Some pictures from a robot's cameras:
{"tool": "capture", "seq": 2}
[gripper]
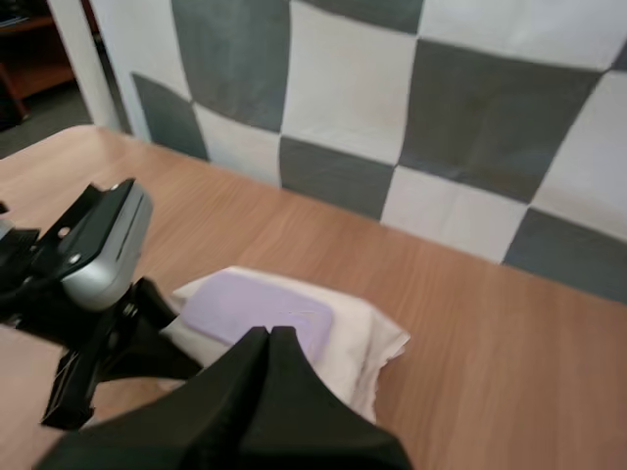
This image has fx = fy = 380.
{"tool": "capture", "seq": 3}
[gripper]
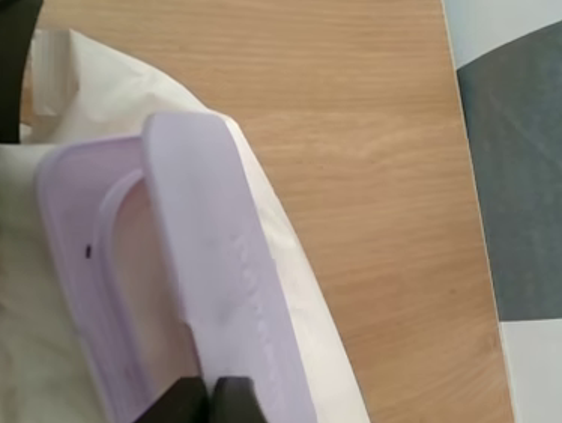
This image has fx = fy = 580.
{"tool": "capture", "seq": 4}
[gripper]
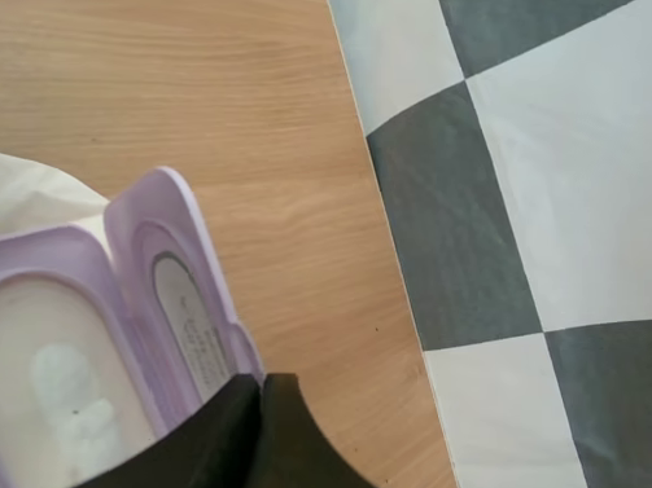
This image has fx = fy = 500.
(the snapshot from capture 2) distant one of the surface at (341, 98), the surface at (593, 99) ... surface at (341, 98)
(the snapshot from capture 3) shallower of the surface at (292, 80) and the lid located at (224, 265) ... lid located at (224, 265)
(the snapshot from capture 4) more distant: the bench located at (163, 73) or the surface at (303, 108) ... surface at (303, 108)
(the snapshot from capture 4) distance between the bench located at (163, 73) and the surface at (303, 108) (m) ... 0.090
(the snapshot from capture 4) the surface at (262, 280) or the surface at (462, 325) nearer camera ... surface at (262, 280)
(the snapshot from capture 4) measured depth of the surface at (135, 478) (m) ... 0.064
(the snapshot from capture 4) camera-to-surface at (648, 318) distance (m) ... 0.245
